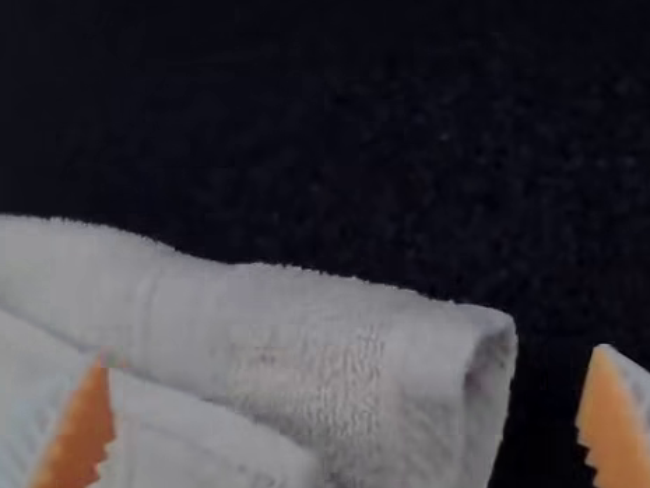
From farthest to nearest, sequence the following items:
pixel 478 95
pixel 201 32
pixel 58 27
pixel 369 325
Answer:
pixel 58 27
pixel 201 32
pixel 478 95
pixel 369 325

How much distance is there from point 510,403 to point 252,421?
0.060 meters

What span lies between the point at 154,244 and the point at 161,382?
0.148 ft

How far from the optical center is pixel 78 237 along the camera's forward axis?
21.8 cm

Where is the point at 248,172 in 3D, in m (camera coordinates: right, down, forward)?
(-0.022, -0.020, 0.221)

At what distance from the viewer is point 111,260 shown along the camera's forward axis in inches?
8.14

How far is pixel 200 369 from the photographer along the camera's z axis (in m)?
0.181

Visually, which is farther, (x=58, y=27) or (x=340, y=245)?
(x=58, y=27)

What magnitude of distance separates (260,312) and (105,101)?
0.381 ft

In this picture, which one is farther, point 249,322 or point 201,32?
point 201,32

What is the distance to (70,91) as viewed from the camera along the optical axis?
26.1 cm

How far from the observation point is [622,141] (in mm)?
184

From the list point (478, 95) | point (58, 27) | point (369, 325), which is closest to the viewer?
point (369, 325)

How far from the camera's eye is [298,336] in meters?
0.169

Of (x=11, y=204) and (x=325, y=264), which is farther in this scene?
(x=11, y=204)

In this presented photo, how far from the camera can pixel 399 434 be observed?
0.508 ft

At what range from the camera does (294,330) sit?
0.558 ft

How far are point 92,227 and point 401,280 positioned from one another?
93 mm

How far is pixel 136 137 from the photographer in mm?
241

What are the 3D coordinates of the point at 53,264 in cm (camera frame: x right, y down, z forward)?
(-8.0, 0.6, 21.7)

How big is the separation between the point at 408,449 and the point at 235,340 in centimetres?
4.9

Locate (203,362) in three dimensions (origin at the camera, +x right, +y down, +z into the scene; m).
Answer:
(-0.029, 0.028, 0.181)

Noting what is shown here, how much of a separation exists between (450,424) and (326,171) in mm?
87
